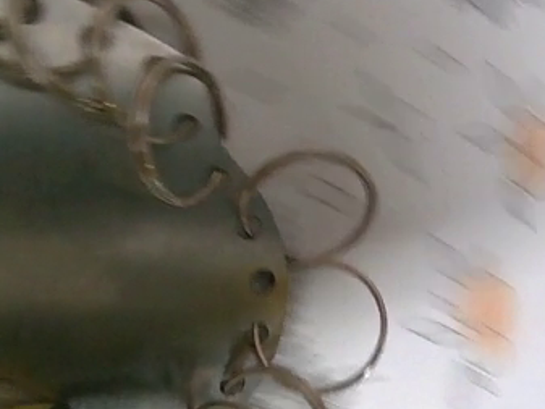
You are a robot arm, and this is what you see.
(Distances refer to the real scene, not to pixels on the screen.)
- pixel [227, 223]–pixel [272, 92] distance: 1 inch
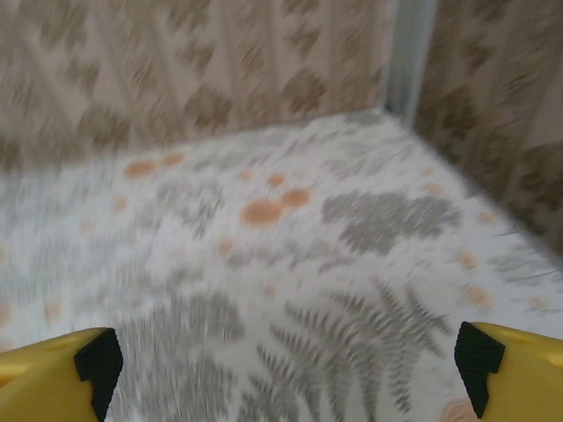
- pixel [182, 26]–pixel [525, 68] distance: 15 inches
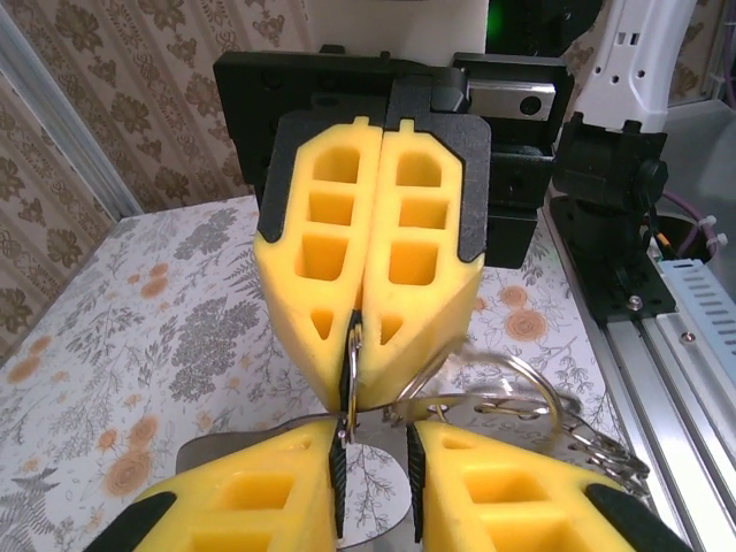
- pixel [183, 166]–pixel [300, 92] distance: 30 inches
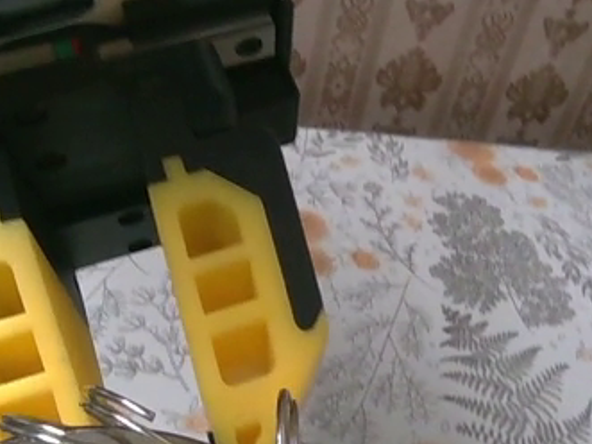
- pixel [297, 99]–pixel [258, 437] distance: 3 inches
